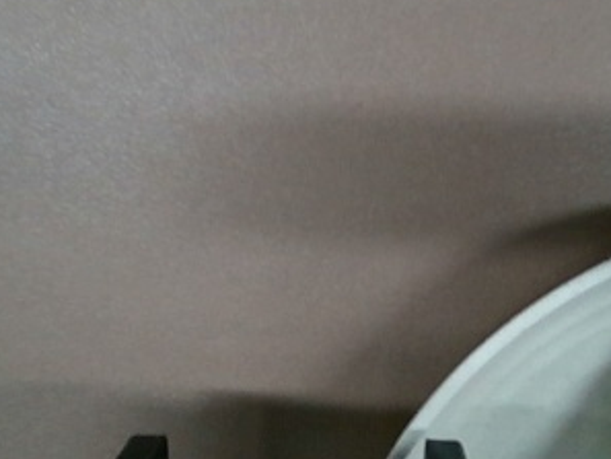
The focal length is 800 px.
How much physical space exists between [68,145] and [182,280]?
0.131ft

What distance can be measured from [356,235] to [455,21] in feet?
0.173

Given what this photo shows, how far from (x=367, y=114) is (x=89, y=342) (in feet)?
0.272

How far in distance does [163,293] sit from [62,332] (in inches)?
1.00

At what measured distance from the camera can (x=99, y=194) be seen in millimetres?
184

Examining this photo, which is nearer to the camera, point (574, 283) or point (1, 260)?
point (574, 283)

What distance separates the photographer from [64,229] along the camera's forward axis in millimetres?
185

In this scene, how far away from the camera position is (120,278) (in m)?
0.185

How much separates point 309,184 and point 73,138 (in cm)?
5.5

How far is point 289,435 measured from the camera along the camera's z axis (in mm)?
187

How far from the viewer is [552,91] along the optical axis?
0.175 m

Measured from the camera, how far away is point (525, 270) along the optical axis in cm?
18.0

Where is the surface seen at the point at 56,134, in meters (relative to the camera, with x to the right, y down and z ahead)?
(-0.056, -0.022, 0.183)

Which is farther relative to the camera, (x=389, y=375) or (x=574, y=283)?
(x=389, y=375)

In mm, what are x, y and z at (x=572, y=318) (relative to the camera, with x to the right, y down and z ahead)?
(56, 19, 165)

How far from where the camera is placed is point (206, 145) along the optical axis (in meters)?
0.181

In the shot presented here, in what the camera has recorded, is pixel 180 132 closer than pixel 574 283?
No

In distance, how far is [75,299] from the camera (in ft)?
0.612

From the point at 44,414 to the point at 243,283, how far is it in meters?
0.057

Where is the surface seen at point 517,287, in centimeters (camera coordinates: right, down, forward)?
(4.8, 1.3, 18.0)

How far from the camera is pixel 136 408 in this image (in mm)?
189
